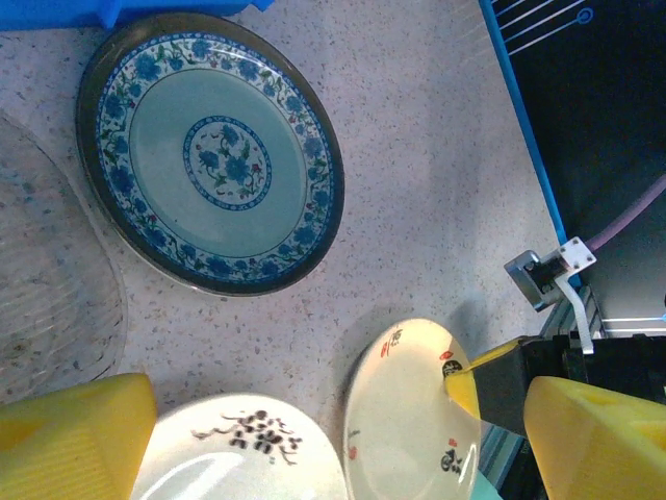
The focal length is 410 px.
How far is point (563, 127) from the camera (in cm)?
56.0
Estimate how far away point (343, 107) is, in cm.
30.2
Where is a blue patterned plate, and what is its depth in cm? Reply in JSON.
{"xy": [209, 148], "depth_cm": 21.8}
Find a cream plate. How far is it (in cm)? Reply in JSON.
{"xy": [410, 440], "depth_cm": 29.3}
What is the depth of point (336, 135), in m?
0.292
